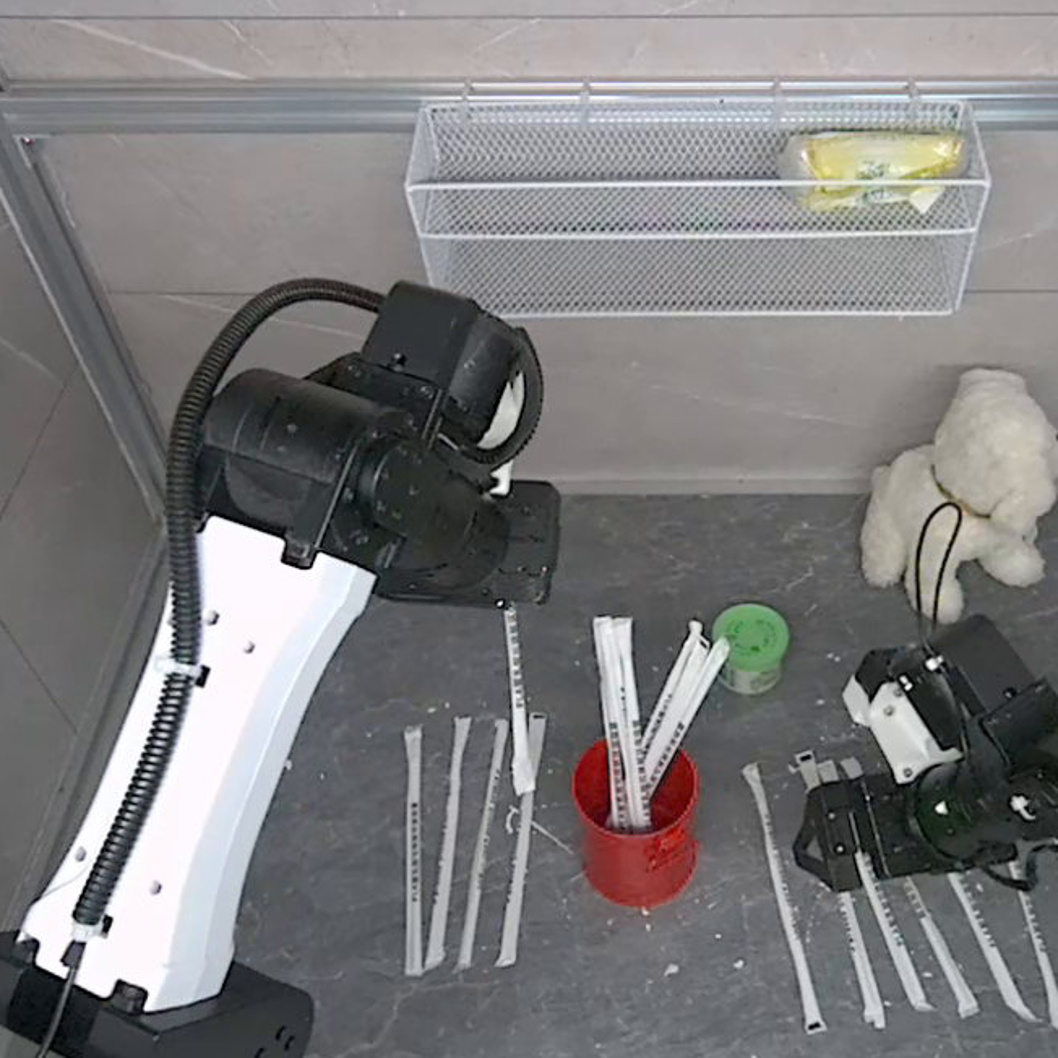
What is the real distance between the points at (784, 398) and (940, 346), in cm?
15.8
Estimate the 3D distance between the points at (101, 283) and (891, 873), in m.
0.879
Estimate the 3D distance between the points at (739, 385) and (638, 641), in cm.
39.0
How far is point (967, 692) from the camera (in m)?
0.649
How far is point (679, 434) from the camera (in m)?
1.238
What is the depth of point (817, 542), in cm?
118.6
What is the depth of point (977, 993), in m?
0.894
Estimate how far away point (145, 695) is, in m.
0.449
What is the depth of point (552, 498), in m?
0.620
